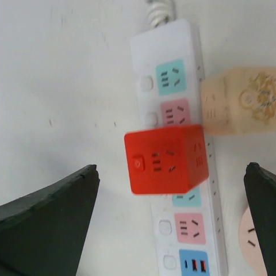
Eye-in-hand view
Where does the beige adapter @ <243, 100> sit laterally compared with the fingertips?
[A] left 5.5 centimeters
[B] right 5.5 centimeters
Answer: B
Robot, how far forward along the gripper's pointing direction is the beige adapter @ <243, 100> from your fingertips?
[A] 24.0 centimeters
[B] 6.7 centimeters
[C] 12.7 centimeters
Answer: B
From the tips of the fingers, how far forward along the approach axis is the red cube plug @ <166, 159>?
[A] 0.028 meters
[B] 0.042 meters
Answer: B
